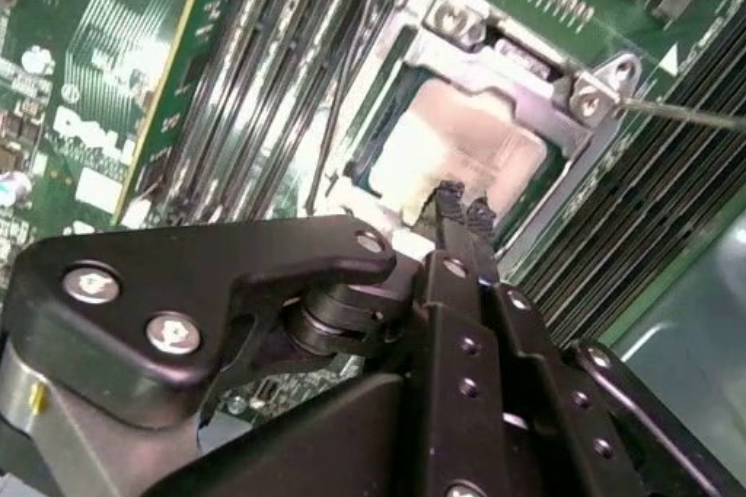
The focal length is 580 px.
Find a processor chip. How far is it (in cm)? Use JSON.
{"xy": [453, 134], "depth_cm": 16.8}
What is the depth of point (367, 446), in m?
0.074
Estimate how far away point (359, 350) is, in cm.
11.2
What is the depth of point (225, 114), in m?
0.171
